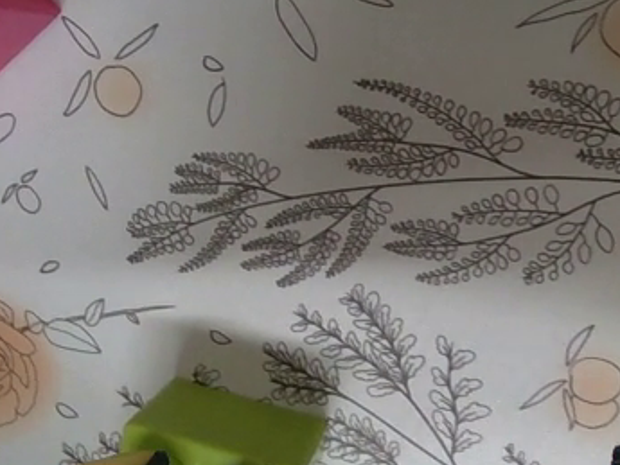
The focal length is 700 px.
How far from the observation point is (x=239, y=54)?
12.3cm

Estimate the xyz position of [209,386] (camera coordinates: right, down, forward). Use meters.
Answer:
(-0.019, 0.029, 0.138)

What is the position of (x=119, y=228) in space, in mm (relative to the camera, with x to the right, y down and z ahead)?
(-35, -1, 136)

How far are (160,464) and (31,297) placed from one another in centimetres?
6.5

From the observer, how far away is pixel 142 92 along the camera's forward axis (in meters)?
0.129

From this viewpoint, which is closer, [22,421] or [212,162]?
[212,162]

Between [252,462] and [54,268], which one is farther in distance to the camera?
[54,268]

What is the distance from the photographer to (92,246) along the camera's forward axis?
138mm

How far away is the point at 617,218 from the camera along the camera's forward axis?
11.2 centimetres

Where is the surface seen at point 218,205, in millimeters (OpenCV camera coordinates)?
(-16, -5, 130)

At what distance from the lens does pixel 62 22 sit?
13.0cm

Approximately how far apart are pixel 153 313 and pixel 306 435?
0.038 metres

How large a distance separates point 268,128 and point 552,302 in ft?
0.190

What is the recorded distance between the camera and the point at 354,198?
4.84 inches

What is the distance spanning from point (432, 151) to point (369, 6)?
26mm

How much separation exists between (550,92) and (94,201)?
85 millimetres

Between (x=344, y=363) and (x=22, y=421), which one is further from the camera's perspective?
(x=22, y=421)

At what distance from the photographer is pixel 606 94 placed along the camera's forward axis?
10.9 centimetres

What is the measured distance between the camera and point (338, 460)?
13.5 cm

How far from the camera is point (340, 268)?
0.414 ft

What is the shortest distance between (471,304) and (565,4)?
0.172 ft
